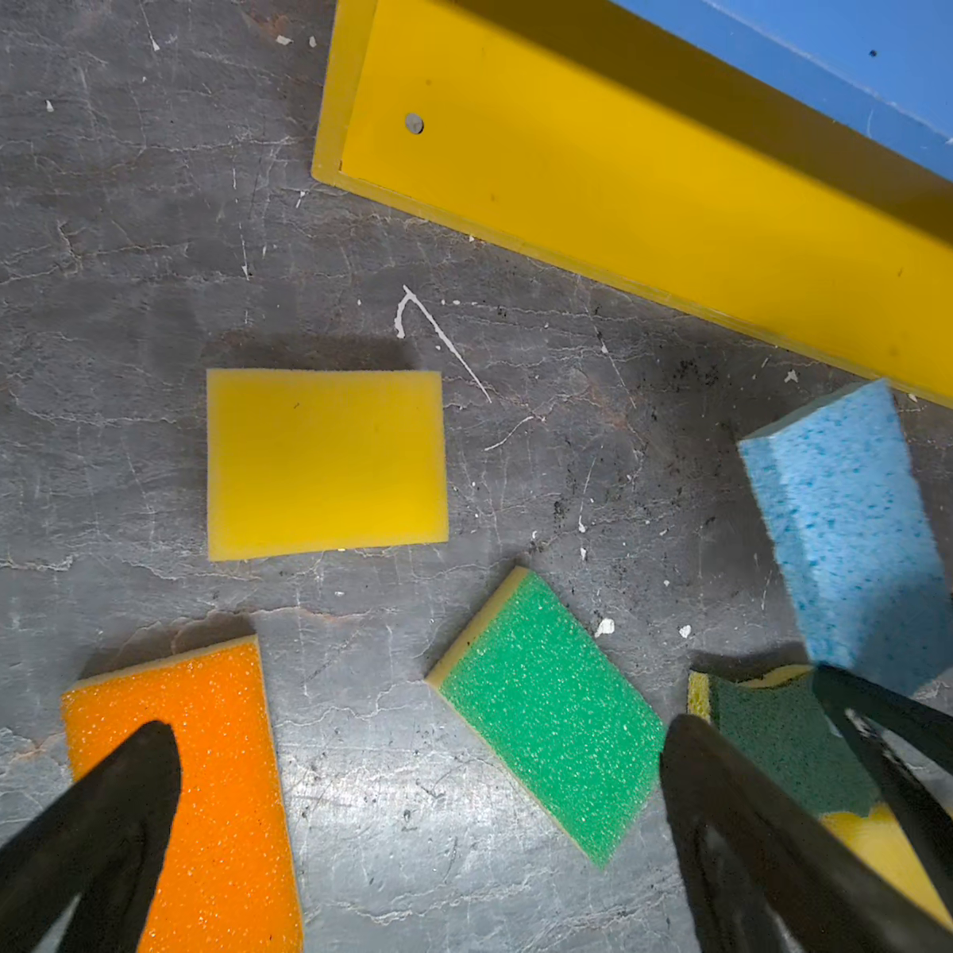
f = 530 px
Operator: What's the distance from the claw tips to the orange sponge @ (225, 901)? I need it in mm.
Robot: The orange sponge @ (225, 901) is located 172mm from the end effector's fingertips.
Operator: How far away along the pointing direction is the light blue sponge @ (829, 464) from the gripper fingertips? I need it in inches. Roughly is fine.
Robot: Moving straight along its axis, the tool tip reaches the level of the light blue sponge @ (829, 464) after 5in.
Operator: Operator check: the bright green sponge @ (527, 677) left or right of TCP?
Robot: Relative to the gripper, the bright green sponge @ (527, 677) is on the right.
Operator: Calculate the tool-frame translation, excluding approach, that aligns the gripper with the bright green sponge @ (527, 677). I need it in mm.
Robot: Aligning the claw with the bright green sponge @ (527, 677) in the gripper's frame takes 51mm to the right and 109mm down.
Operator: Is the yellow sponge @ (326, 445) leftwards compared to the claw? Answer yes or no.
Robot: yes
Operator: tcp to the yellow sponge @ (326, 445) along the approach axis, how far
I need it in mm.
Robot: The yellow sponge @ (326, 445) lies ahead of the gripper tips, along the gripper axis, by 137mm.
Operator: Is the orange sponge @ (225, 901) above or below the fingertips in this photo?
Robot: The orange sponge @ (225, 901) appears below the fingertips in the photo.
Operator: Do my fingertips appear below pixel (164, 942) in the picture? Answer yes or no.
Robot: No.
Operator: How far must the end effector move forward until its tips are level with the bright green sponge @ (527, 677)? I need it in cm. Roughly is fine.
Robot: The axial distance from the jaws to the bright green sponge @ (527, 677) is 11cm.
